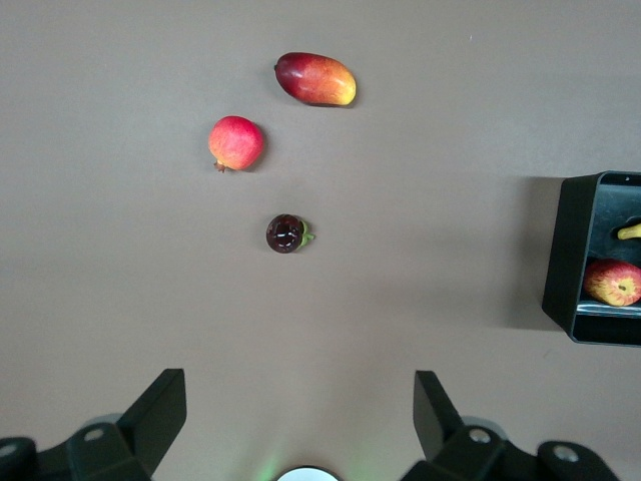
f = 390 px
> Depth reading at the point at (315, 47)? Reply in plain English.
The camera is 0.595 m from the point at (315, 47).
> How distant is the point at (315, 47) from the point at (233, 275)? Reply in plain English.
Roughly 0.390 m.
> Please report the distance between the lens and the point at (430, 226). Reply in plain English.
0.633 m.
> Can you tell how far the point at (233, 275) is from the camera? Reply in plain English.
0.668 m, roughly.
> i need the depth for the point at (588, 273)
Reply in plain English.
The depth is 0.596 m.
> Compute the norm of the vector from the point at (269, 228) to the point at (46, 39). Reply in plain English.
Looks like 0.471 m.
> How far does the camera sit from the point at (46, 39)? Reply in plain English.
I'd say 0.617 m.
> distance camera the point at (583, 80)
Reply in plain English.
It's 0.579 m away.
